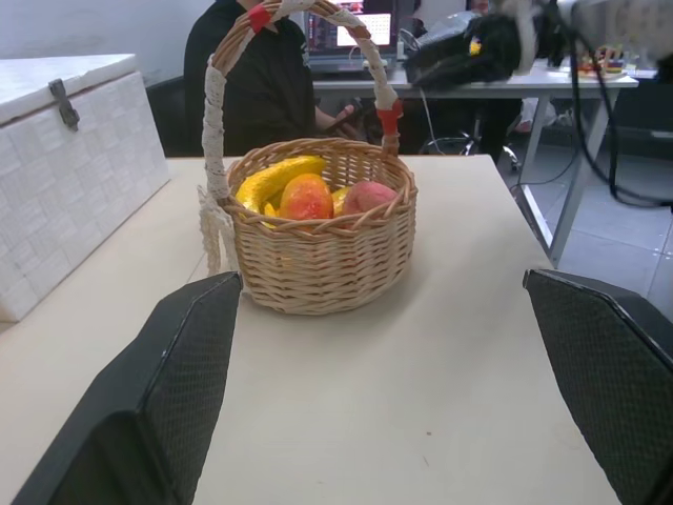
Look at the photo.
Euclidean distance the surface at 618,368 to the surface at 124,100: 66.4 cm.
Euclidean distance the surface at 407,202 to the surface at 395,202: 1.9 cm.
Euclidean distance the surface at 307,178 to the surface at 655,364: 40.5 cm.
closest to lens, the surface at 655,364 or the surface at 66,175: The surface at 655,364.
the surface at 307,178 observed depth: 44.8 cm.
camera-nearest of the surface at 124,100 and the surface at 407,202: The surface at 407,202.
